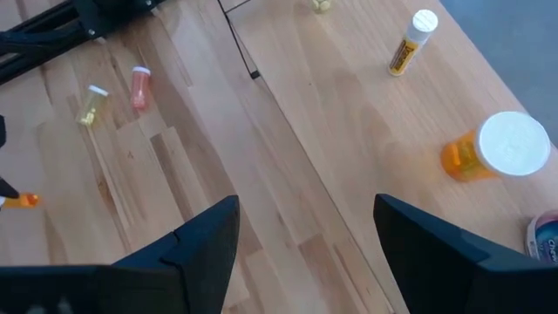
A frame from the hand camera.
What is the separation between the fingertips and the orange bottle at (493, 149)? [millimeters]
157 millimetres
